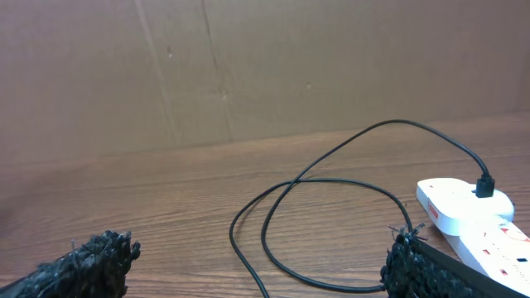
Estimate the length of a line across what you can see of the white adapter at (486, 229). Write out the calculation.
Actual size ≈ 6.6 cm
Edges: (456, 252), (513, 210)
Size in pixels = √((513 − 456)² + (252 − 210)²) = 71 px
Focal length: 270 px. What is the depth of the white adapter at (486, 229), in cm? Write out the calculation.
Depth = focal length × actual size / size in pixels = 270 × 6.6 / 71 = 25.1 cm
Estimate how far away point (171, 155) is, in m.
0.651
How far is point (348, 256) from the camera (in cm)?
30.3
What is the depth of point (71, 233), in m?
0.431
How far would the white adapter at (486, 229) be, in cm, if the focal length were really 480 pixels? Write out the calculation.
Depth = focal length × actual size / size in pixels = 480 × 6.6 / 71 = 44.6 cm
